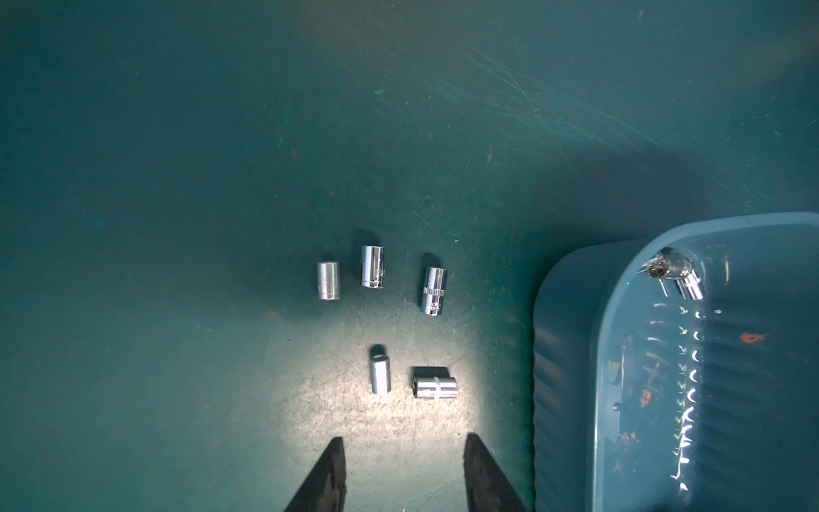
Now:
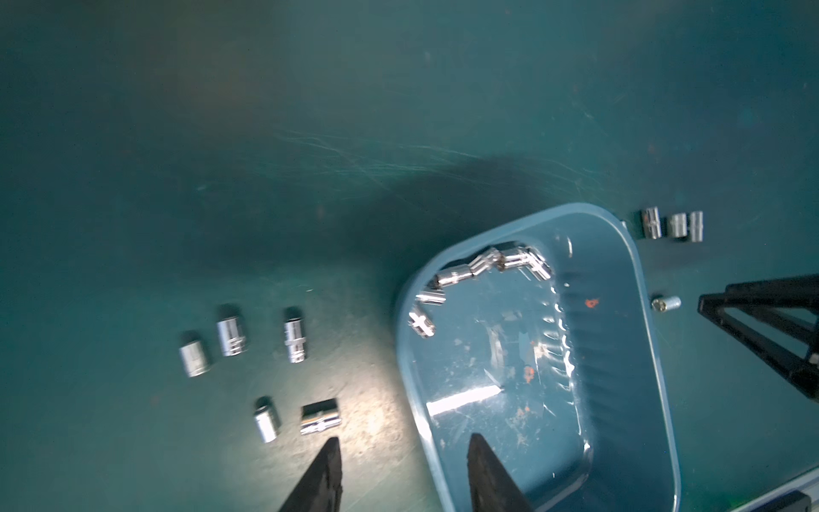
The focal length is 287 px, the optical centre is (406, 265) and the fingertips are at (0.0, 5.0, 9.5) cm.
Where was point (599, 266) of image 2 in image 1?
[783, 297]
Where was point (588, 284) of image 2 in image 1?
[754, 316]
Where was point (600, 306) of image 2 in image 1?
[764, 344]
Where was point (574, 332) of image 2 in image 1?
[708, 366]
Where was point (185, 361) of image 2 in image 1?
[321, 280]
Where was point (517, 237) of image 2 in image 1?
[677, 245]
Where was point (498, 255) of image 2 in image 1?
[661, 262]
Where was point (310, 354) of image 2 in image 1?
[442, 311]
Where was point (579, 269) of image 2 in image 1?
[743, 296]
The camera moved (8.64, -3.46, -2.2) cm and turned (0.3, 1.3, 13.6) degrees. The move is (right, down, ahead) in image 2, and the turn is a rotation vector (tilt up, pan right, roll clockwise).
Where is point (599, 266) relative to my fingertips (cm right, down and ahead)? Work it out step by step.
Match in image 1: (783, 297)
Lens distortion: small
Corrected for the turn = (783, 297) rotated by (-0.3, -1.3, -13.6) degrees = (763, 211)
Shift in x = 763 − 599 = 164 px
Pixels from centre = 763 − 406 = 357 px
Depth = (focal length × move right − pixels from centre × move ahead) ÷ shift = (287 × 8.64 − 357 × (-2.2)) ÷ 164 = (2479.68 − (-785.4)) ÷ 164 = 3265.08 ÷ 164 = 19.9 cm
Right of the camera = (x − centre x) × depth ÷ focal length = (599 − 406) × 19.9 ÷ 287 = 13.4 cm
Down from the camera = (y − centre y) × depth ÷ focal length = (266 − 265) × 19.9 ÷ 287 = 0.1 cm
Offset = (right, down, depth) − fingertips = (13.4, 0.1, 19.9) − (0.0, 5.0, 9.5) = (13.4, -4.9, 10.4) cm
Between the fingers? no
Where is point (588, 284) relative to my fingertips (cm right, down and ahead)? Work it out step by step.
Match in image 1: (754, 316)
Lens distortion: small
Corrected for the turn = (754, 316) rotated by (-0.3, -1.3, -13.6) degrees = (741, 236)
Shift in x = 741 − 588 = 153 px
Pixels from centre = 741 − 406 = 335 px
Depth = (focal length × move right − pixels from centre × move ahead) ÷ shift = (287 × 8.64 − 335 × (-2.2)) ÷ 153 = (2479.68 − (-737)) ÷ 153 = 3216.68 ÷ 153 = 21.0 cm
Right of the camera = (x − centre x) × depth ÷ focal length = (588 − 406) × 21.0 ÷ 287 = 13.3 cm
Down from the camera = (y − centre y) × depth ÷ focal length = (284 − 265) × 21.0 ÷ 287 = 1.4 cm
Offset = (right, down, depth) − fingertips = (13.3, 1.4, 21.0) − (0.0, 5.0, 9.5) = (13.3, -3.6, 11.5) cm
Between the fingers? no
